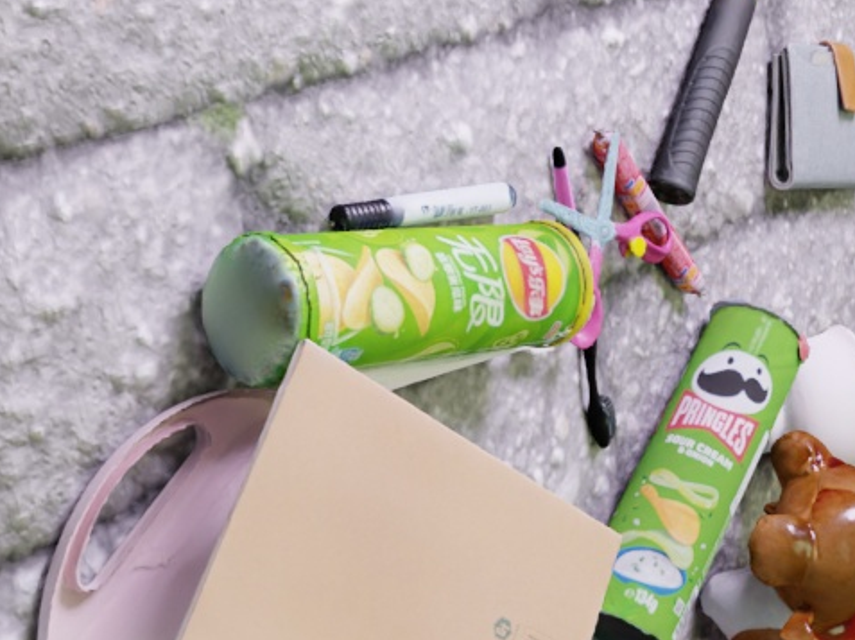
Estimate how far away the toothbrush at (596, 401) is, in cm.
98.3
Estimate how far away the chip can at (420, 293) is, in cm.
82.2
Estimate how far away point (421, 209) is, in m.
0.860
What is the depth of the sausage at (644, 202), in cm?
102.5
